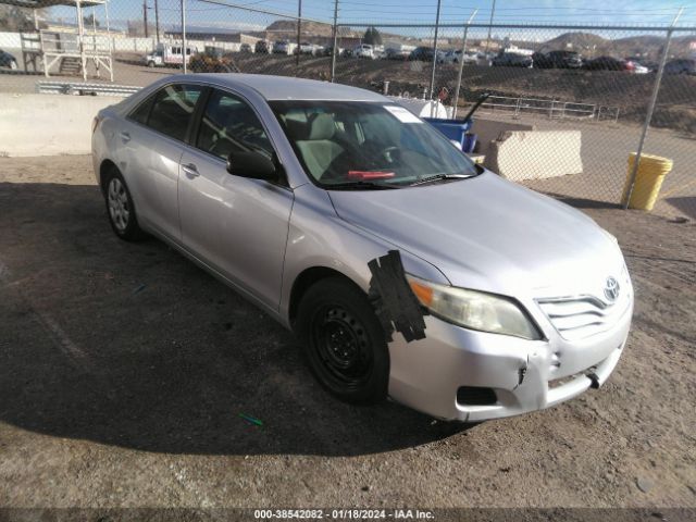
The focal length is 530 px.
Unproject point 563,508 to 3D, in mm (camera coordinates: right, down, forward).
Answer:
(977, 1120, 2389)

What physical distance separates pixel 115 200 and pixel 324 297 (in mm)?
2976

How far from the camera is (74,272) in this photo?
14.1ft

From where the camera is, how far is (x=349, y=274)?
2578 mm

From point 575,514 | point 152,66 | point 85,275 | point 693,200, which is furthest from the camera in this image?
point 152,66

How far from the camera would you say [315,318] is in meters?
2.88

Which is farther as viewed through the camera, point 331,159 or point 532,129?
point 532,129

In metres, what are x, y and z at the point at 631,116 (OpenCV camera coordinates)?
(17.13, -8.71, 31.91)

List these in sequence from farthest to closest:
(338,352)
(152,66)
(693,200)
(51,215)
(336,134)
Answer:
(152,66) > (693,200) > (51,215) > (336,134) > (338,352)

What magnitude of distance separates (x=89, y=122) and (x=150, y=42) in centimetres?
4872

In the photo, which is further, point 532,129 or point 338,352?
point 532,129

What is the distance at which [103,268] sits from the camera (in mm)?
4414

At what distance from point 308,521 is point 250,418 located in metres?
0.72

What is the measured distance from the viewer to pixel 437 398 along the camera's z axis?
93.1 inches

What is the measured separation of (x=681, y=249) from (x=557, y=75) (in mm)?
34930

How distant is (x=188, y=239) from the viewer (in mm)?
3828

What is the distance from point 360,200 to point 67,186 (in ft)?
17.7

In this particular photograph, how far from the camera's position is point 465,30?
9141mm

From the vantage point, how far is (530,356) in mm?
2301

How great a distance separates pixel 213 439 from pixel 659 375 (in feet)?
9.49

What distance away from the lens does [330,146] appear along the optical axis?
3.28 meters

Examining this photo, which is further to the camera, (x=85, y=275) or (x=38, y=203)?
(x=38, y=203)

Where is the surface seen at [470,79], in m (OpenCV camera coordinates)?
(9.35, -13.84, 40.34)
